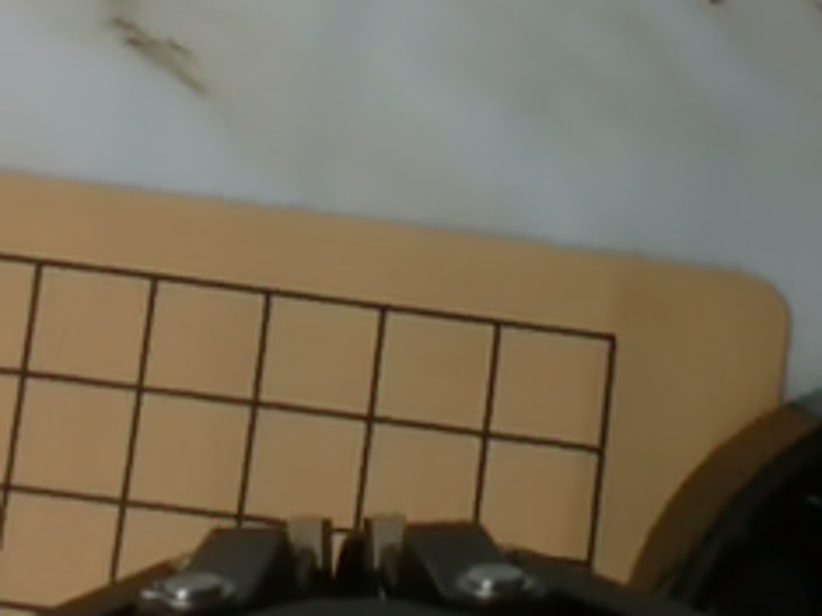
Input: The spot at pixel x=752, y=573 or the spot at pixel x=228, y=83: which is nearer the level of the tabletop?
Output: spot at pixel x=228, y=83
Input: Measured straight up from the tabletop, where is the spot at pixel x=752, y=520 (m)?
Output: 0.044
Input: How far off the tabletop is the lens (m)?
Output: 0.324
